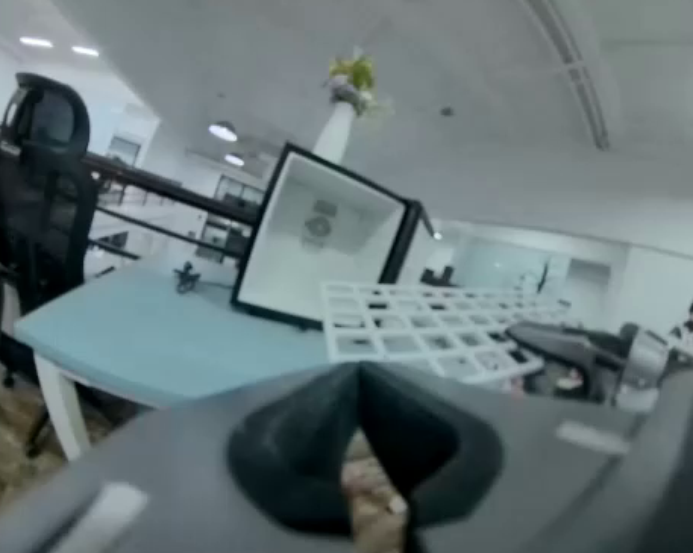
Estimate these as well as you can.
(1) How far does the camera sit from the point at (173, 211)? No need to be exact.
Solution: Maybe 421 centimeters.
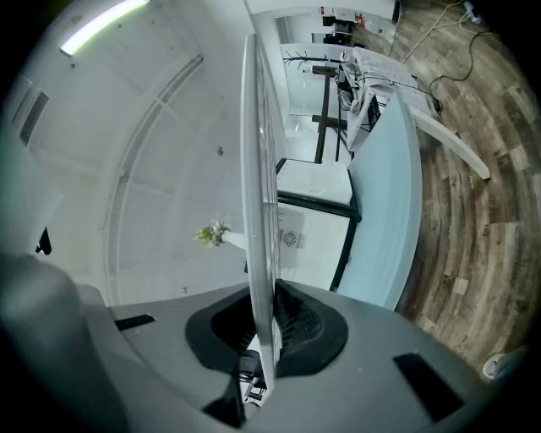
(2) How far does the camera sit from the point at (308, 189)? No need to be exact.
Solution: Maybe 56 centimeters.
